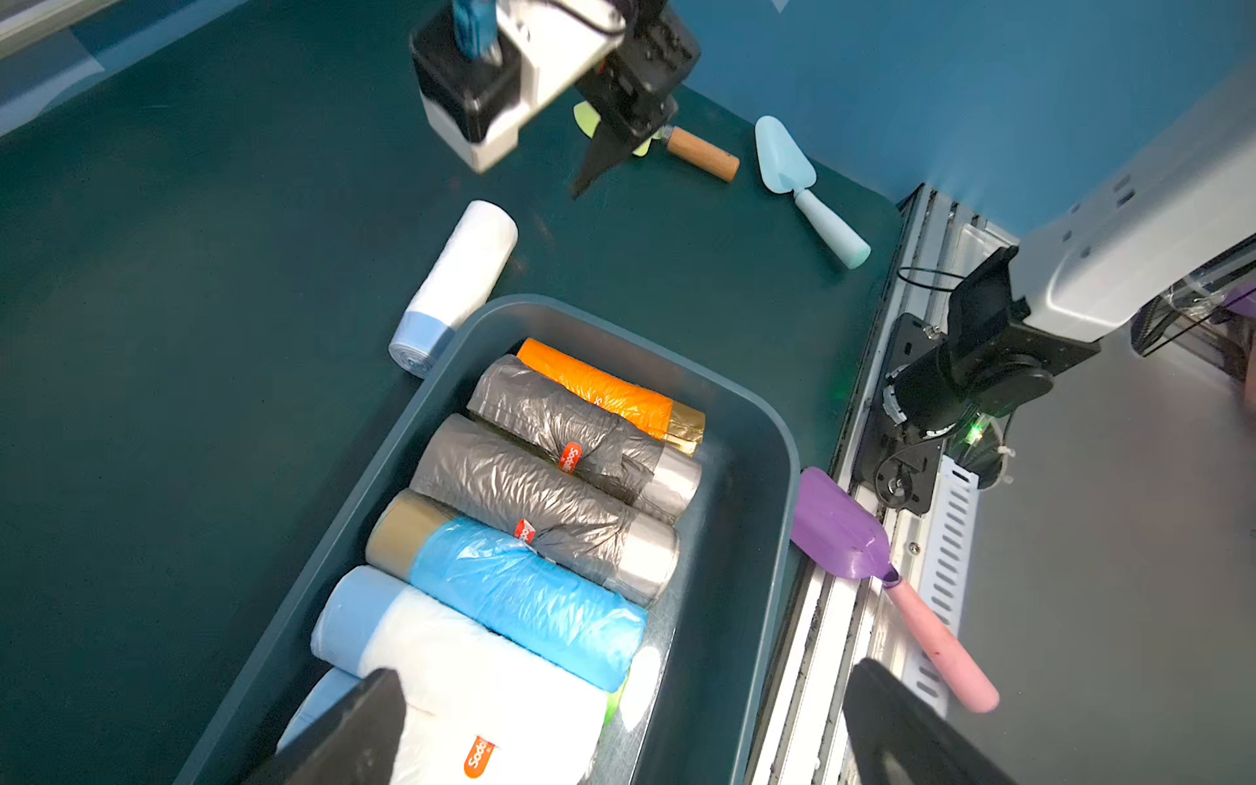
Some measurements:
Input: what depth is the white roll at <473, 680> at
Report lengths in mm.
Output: 216
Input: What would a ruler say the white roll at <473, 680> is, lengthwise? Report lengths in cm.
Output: 14.7
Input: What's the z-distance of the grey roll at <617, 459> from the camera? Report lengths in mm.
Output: 268
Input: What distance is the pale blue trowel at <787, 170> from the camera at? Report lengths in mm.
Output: 511
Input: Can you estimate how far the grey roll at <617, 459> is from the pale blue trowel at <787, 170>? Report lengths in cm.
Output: 42.9
